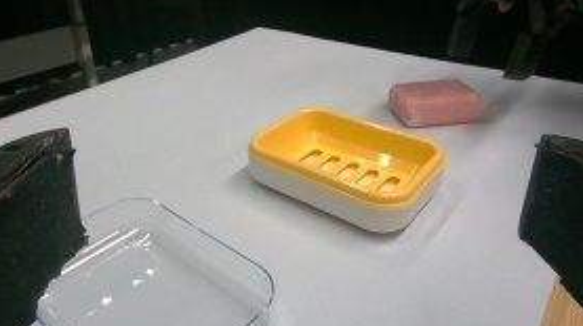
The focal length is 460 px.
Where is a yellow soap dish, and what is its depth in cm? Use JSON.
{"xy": [348, 165], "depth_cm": 36.5}
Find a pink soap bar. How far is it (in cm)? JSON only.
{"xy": [438, 102], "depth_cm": 43.0}
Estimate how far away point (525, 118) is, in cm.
45.0
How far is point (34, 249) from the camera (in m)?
0.078
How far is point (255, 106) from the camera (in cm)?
49.9
